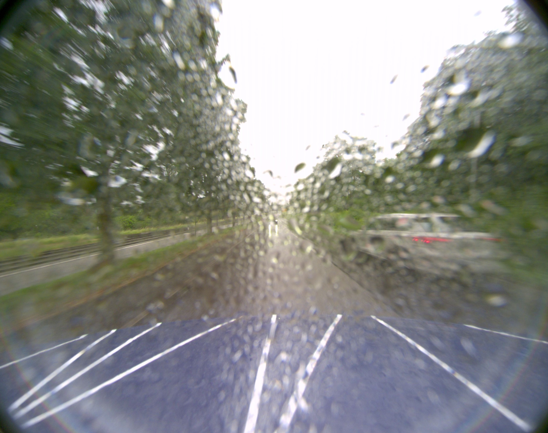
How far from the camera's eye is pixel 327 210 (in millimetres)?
51310

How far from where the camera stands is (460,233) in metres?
3.17

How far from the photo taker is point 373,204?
24.5 meters

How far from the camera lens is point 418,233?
400 centimetres

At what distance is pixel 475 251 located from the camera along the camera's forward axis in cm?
286

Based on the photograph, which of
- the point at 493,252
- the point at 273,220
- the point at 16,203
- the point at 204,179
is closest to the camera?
the point at 493,252

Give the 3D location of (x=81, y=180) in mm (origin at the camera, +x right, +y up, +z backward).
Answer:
(-5535, 1094, -5508)

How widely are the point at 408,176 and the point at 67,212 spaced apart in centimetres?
2803

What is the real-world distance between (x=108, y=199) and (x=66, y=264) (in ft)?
37.1

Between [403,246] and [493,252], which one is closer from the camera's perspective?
[493,252]

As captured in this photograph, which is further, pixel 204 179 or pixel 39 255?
pixel 39 255

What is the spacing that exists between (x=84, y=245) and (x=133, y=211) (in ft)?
64.0

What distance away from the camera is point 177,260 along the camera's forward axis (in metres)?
7.04

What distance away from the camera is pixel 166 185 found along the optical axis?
1032 centimetres

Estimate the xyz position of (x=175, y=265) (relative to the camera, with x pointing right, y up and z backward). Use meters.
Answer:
(-3.38, -1.57, -6.53)

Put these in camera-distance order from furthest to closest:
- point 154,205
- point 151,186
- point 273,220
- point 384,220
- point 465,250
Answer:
point 273,220 → point 384,220 → point 154,205 → point 151,186 → point 465,250

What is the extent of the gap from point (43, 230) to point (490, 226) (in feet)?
208

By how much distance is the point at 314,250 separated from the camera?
9285mm

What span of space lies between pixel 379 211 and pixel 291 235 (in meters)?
13.7

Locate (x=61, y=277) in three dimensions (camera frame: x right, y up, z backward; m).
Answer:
(-11.74, -3.25, -10.56)

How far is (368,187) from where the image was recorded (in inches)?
976

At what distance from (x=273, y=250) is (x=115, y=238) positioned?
27606mm

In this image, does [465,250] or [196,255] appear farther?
[196,255]
